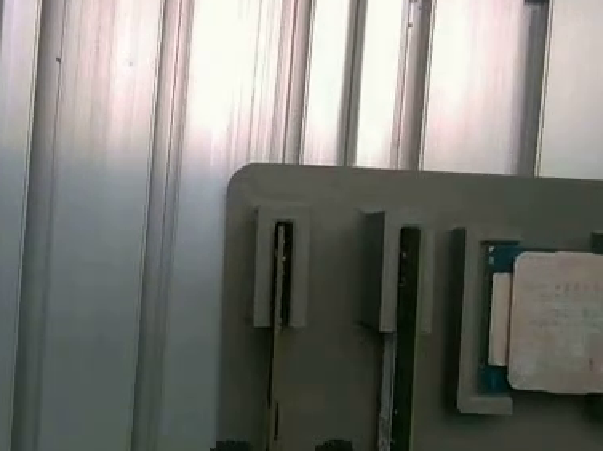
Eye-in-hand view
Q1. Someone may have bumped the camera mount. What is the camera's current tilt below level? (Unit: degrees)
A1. 83 degrees

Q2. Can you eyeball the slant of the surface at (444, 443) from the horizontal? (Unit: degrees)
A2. 1 degree

